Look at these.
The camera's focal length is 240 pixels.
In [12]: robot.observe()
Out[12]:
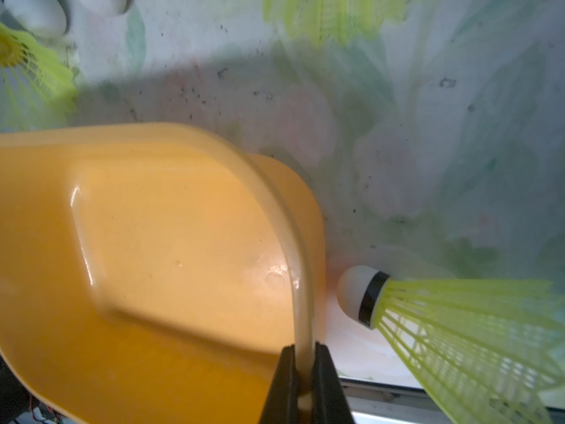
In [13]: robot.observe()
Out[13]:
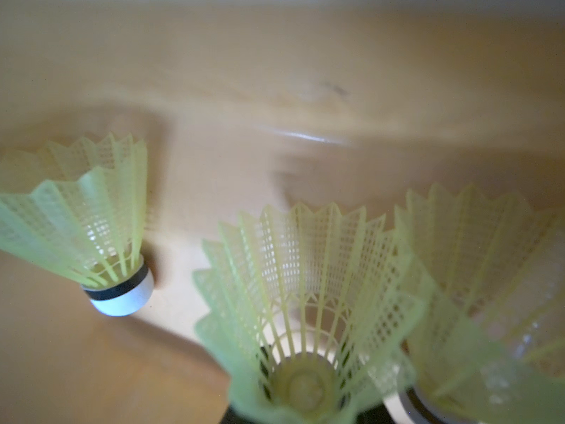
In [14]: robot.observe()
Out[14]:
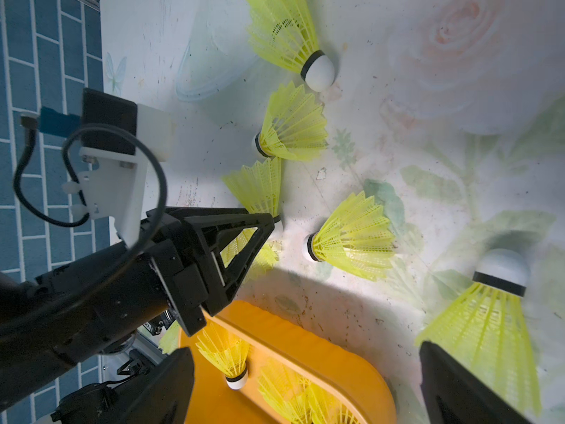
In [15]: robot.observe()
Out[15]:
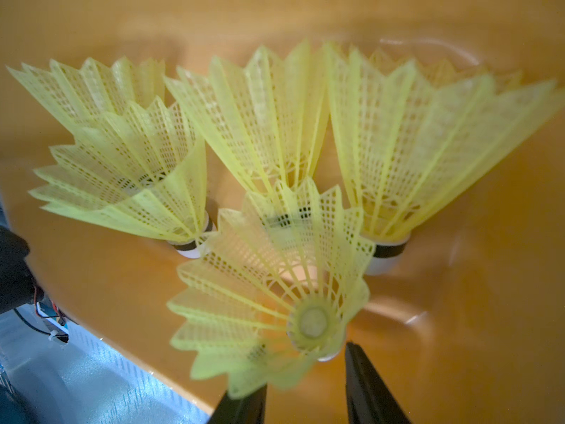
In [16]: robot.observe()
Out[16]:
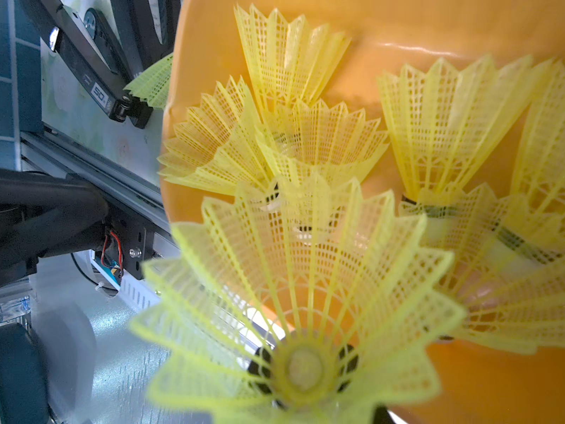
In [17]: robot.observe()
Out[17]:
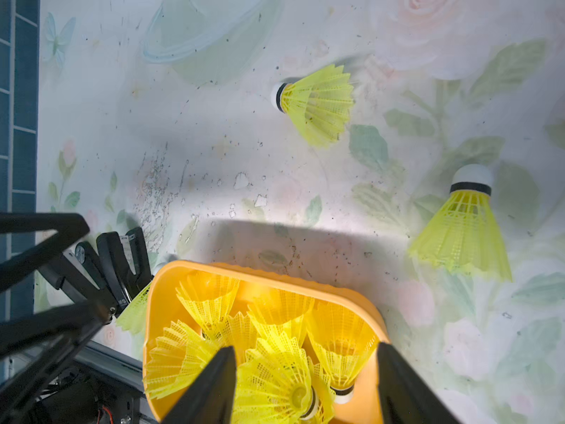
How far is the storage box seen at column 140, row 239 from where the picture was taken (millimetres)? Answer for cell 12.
It's 192 millimetres away.
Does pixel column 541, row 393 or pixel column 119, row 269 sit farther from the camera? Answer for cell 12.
I think pixel column 119, row 269.
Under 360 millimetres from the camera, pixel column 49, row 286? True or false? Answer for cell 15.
True.
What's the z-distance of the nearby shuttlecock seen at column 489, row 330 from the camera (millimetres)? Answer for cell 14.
Approximately 128 millimetres.
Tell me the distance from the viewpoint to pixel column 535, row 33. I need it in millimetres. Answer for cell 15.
Around 68 millimetres.
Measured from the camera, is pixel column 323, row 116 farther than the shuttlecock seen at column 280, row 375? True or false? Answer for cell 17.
True.
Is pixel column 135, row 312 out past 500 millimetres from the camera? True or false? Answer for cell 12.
False.
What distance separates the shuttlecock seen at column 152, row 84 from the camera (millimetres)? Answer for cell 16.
179 millimetres, roughly.
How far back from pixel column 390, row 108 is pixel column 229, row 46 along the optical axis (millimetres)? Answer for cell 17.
Roughly 84 millimetres.
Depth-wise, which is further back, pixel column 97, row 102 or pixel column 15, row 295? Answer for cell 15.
I think pixel column 15, row 295.
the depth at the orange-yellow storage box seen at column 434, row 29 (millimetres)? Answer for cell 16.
121 millimetres, roughly.
